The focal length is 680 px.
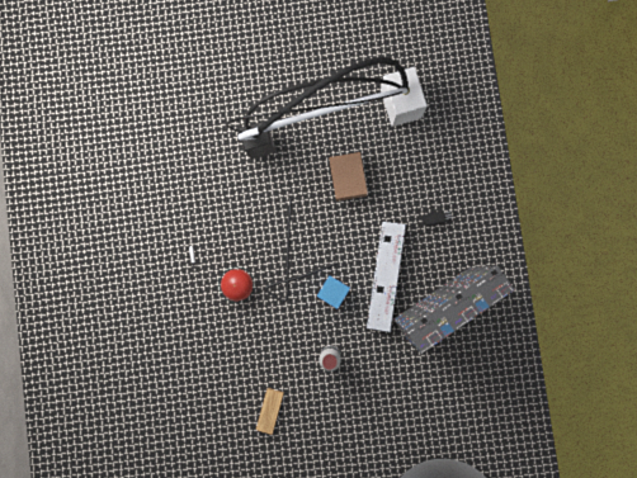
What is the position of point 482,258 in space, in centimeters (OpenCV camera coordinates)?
(35.9, 4.1, 149.7)

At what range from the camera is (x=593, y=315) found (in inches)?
94.44

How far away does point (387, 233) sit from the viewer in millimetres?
1470

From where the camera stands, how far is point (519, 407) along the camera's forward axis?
1.479 m

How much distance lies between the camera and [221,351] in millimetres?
1507

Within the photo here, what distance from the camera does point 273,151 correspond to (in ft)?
4.932

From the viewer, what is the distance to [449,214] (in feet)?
4.904

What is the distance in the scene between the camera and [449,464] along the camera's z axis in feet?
4.795

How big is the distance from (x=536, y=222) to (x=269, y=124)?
1.428 metres

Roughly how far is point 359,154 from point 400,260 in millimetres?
250

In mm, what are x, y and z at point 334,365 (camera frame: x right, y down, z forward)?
(32, 256, 1390)

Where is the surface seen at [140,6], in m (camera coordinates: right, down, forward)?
(-0.411, -0.535, 1.553)

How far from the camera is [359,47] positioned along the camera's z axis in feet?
5.021

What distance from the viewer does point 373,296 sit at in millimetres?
1465
